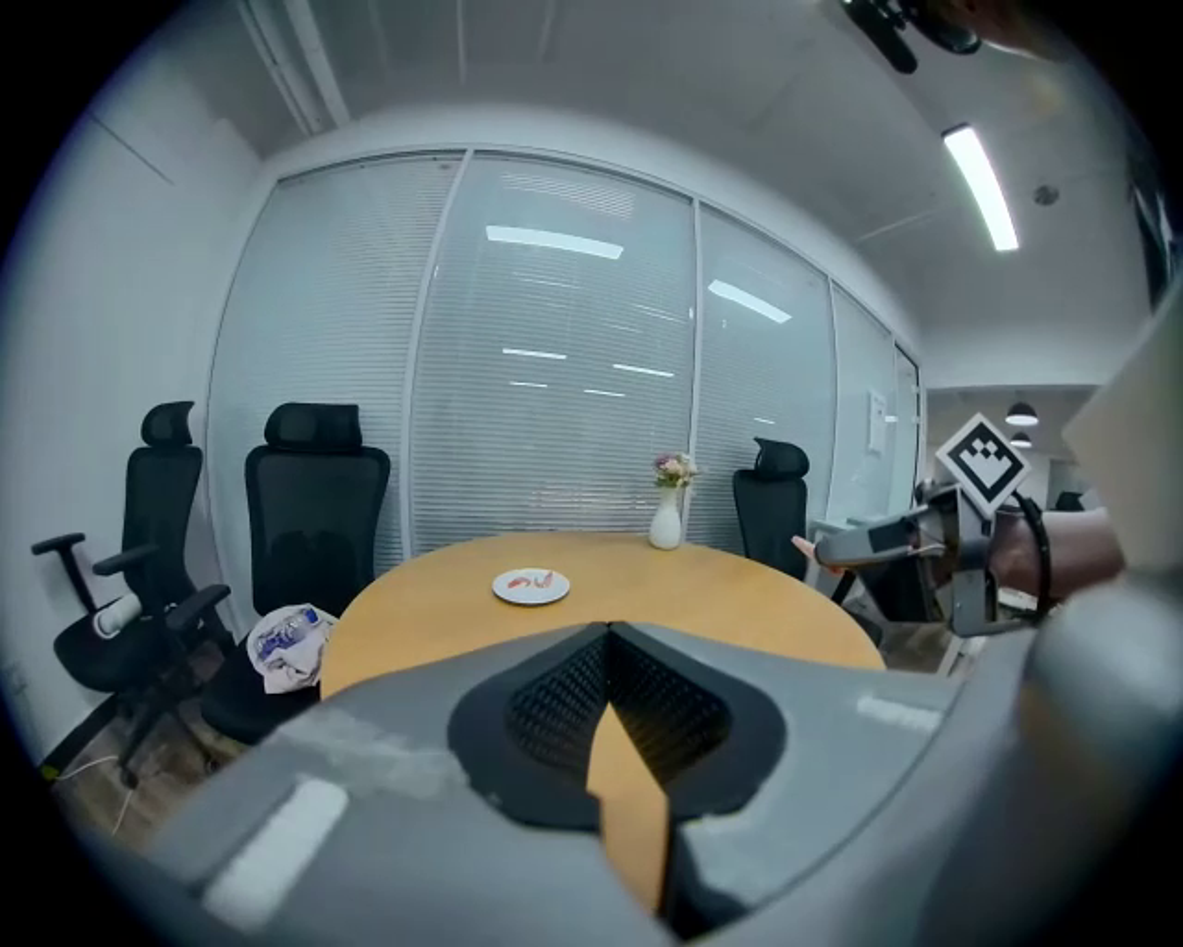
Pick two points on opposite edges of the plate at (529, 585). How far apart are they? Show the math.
Real size ≈ 15.0 cm
Edge pixels: (492, 587), (568, 587)
Size in the image = 568 - 492 = 76 px
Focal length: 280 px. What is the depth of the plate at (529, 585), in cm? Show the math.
Depth = focal length · real size / size in the image = 280 · 15.0 / 76 = 55.3 cm
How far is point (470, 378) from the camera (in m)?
0.89
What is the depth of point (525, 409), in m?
0.95
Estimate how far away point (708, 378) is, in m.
1.10
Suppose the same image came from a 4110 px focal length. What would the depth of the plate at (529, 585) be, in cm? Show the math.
Depth = focal length · real size / size in the image = 4110 · 15.0 / 76 = 811.2 cm
